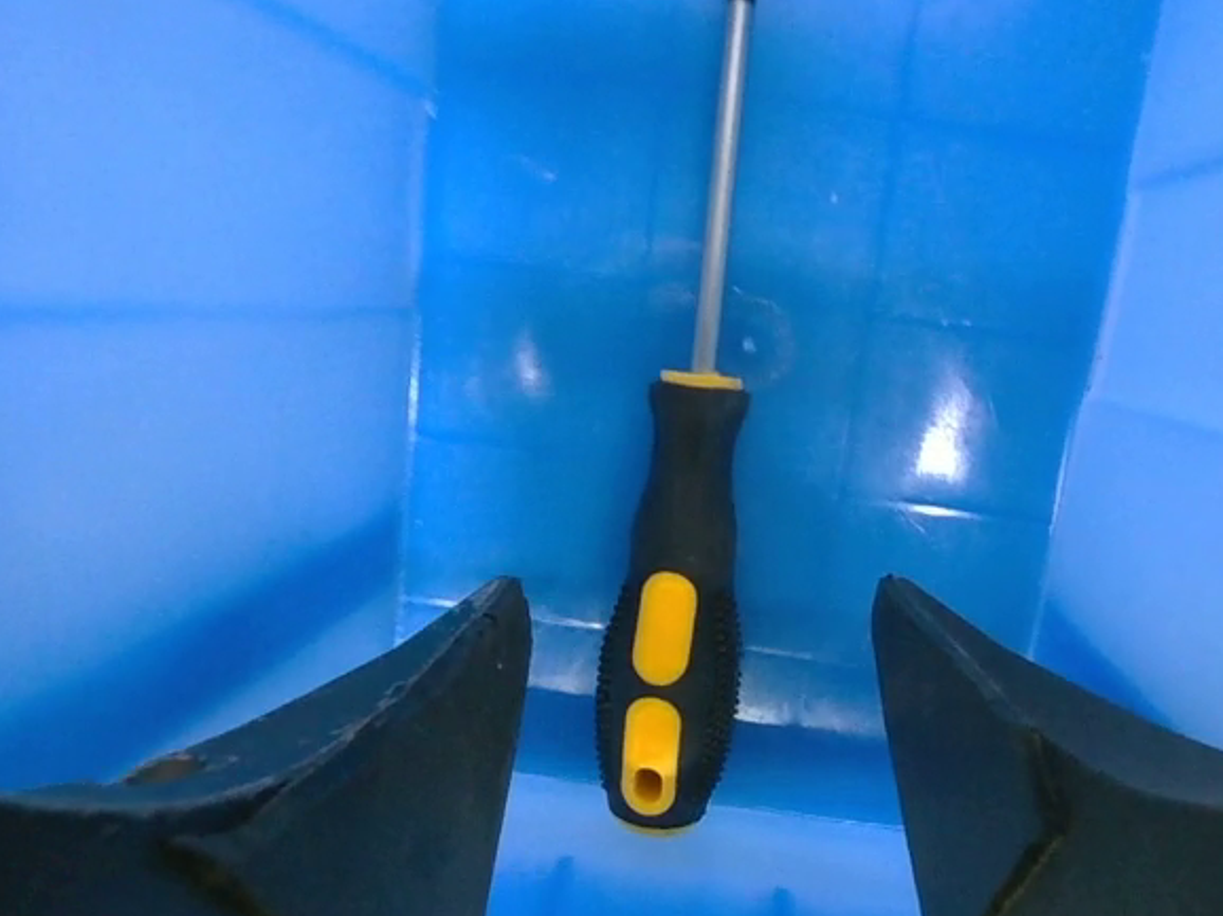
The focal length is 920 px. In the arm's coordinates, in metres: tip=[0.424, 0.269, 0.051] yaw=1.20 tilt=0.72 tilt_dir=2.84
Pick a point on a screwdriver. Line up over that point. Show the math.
Screwdriver: pixel (669, 656)
Where the gripper would land: (708, 580)
Offset right in the image ≈ -0.006 m
Offset up in the image ≈ -0.012 m
Image right, in the arm's axes = (cos(yaw), sin(yaw)) = (cos(1.20), sin(1.20)) = (0.362, 0.932)
Image up, in the arm's axes = (-sin(yaw), cos(yaw)) = (-0.932, 0.362)
Move = offset right · image right + offset up · image up = -0.006 · (0.362, 0.932) + (-0.012) · (-0.932, 0.362) = (0.009, -0.010) m
Target = tip + move = (0.424, 0.269) + (0.009, -0.010) = (0.433, 0.259) m
Length of the move = √(0.009² + (-0.010)²) = 0.013 m
Already lined up (within 0.02 m)? 0.013 < 0.02, so yes
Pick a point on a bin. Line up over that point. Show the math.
Bin: pixel (259, 218)
Where the gripper would land: (708, 580)
Offset right in the image ≈ -0.054 m
Offset up in the image ≈ 0.057 m
Image right, in the arm's axes = (cos(yaw), sin(yaw)) = (cos(1.20), sin(1.20)) = (0.362, 0.932)
Image up, in the arm's axes = (-sin(yaw), cos(yaw)) = (-0.932, 0.362)
Move = offset right · image right + offset up · image up = -0.054 · (0.362, 0.932) + 0.057 · (-0.932, 0.362) = (-0.073, -0.030) m
Target = tip + move = (0.424, 0.269) + (-0.073, -0.030) = (0.351, 0.239) m
Length of the move = √((-0.073)² + (-0.030)²) = 0.079 m
Already lined up (within 0.02 m)? 0.079 ≥ 0.02, so no
